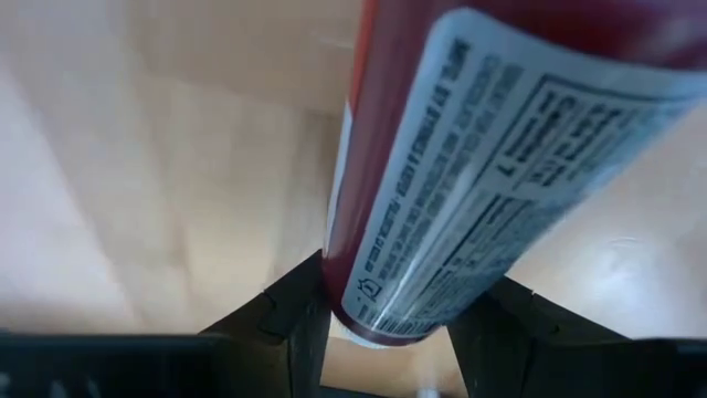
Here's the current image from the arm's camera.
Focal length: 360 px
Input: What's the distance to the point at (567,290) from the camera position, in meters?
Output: approx. 0.117 m
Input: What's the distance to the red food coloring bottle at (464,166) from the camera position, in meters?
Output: approx. 0.049 m
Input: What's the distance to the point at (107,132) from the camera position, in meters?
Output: approx. 0.096 m
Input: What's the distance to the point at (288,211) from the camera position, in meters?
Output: approx. 0.108 m
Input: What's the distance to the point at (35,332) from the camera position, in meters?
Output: approx. 0.195 m
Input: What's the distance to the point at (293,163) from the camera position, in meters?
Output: approx. 0.095 m
